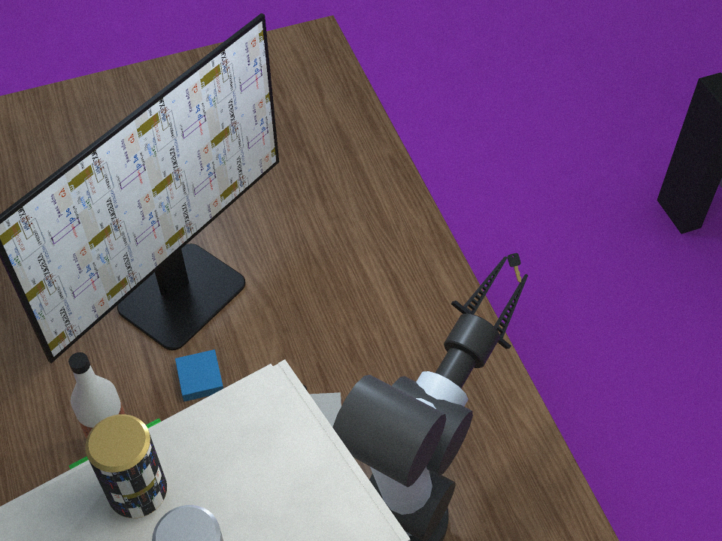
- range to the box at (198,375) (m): 1.93
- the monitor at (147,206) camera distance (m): 1.81
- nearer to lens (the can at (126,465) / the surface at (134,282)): can at (126,465)
